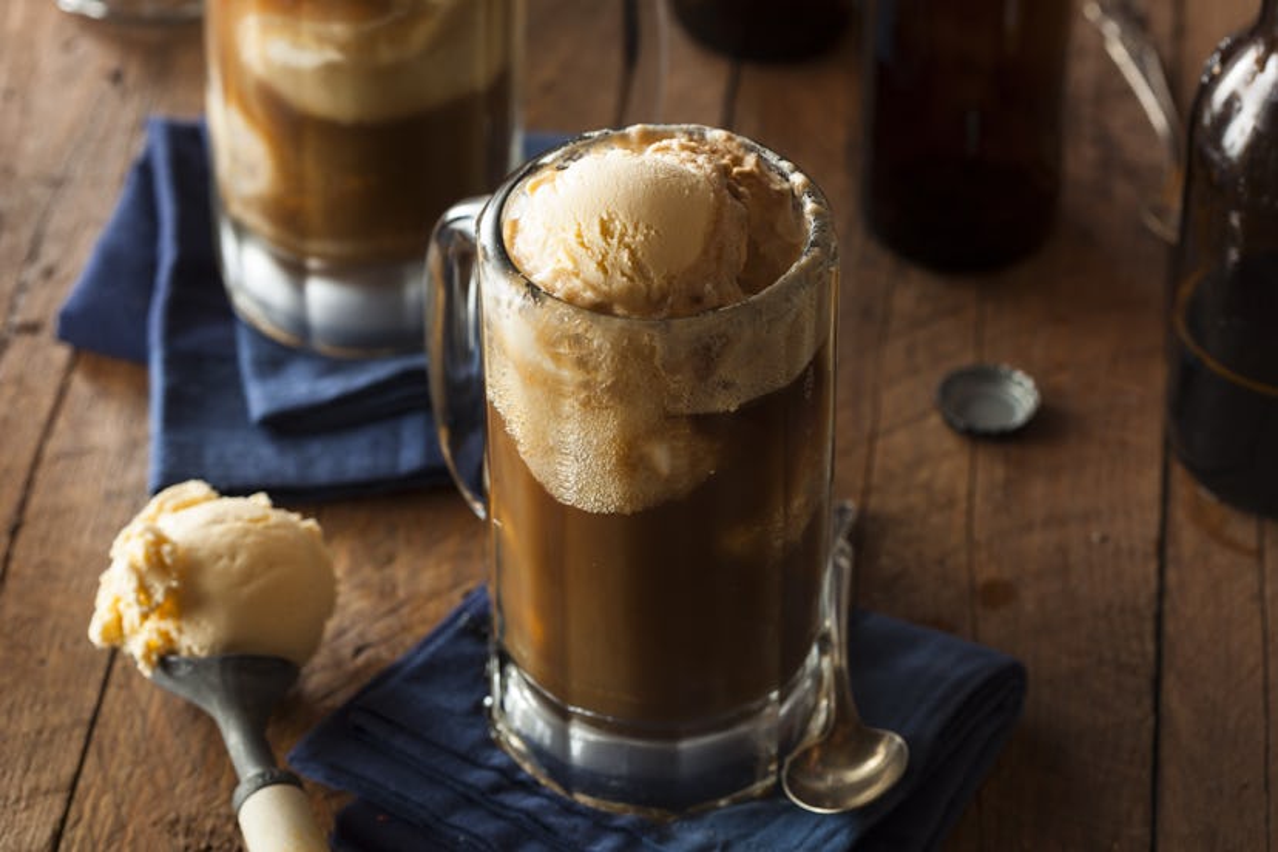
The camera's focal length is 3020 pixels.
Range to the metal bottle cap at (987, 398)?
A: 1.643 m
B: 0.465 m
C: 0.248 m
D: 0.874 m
D: 0.874 m
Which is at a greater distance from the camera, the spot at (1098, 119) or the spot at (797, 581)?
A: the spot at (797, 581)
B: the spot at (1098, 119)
B: the spot at (1098, 119)
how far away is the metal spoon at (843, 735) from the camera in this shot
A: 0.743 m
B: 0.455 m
A: 0.743 m
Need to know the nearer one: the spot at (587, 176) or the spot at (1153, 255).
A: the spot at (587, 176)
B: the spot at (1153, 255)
A: the spot at (587, 176)
